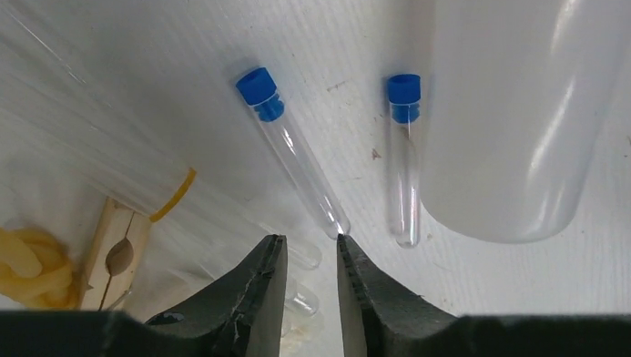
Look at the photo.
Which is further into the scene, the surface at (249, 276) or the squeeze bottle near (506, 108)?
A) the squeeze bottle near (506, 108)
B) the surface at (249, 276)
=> A) the squeeze bottle near (506, 108)
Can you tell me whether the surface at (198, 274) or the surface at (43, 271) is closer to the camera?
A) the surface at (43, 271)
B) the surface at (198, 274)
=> A) the surface at (43, 271)
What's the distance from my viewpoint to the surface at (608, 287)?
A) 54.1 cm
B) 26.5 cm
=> B) 26.5 cm
